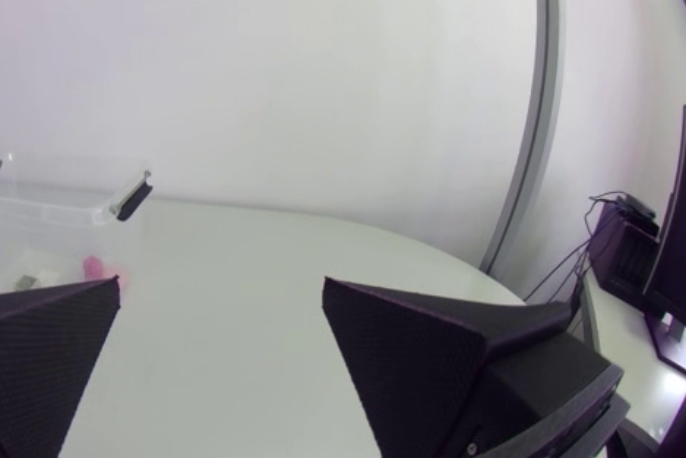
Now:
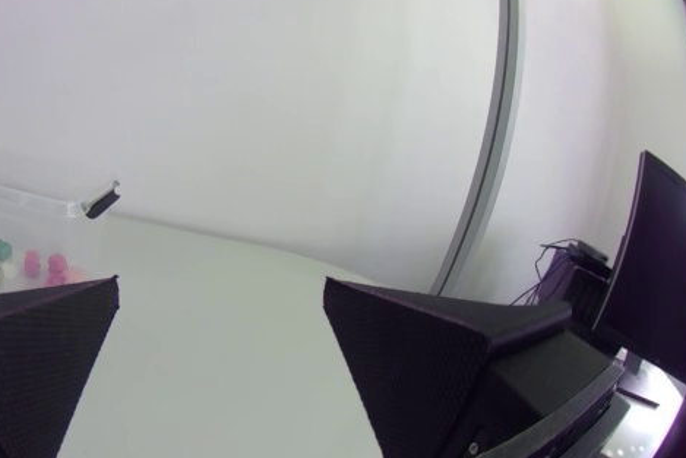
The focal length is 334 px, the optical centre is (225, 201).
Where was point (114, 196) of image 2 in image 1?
[147, 188]
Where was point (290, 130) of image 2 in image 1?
[328, 91]
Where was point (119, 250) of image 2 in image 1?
[161, 239]
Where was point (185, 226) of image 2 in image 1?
[227, 202]
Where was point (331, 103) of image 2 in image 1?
[368, 57]
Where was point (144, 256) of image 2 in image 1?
[187, 242]
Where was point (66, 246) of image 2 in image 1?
[101, 250]
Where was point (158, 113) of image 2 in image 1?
[185, 87]
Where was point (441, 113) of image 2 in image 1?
[482, 61]
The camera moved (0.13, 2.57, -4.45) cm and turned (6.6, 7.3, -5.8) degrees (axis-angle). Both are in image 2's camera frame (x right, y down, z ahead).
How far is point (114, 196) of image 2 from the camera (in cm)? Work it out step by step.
Same point in image 1: (147, 188)
Lens distortion: small
Corrected for the turn = (147, 188) rotated by (-6.6, -7.3, 5.8) degrees = (100, 216)
Disparity in y = 216 − 196 = 20 px
Pixels from centre = 216 − 201 = 15 px
Depth = (focal length × move down − pixels from centre × move ahead) ÷ disparity = (334 × 2.57 − 15 × (-4.45)) ÷ 20 = (858.38 − (-66.75)) ÷ 20 = 925.13 ÷ 20 = 46.3 cm
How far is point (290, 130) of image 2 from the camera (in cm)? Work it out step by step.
Same point in image 1: (328, 91)
Lens distortion: too large to triangulate
Depth by eye ≈ 76.0 cm
